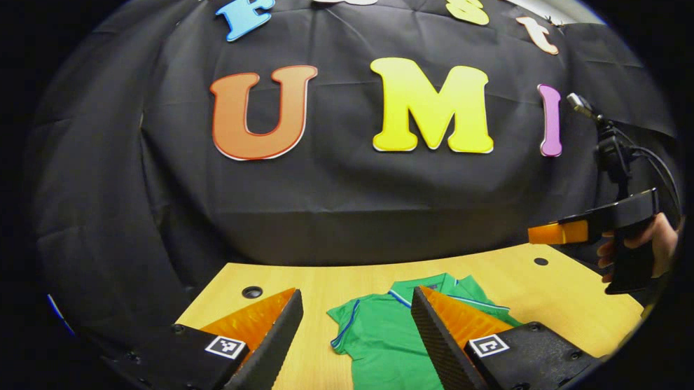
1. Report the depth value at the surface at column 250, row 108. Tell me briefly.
It's 50.8 centimeters away.
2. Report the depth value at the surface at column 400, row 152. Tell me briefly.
It's 52.8 centimeters away.
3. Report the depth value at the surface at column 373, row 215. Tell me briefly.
It's 55.0 centimeters away.
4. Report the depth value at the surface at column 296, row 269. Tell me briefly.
It's 55.7 centimeters away.
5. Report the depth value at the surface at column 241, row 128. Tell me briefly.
It's 51.3 centimeters away.
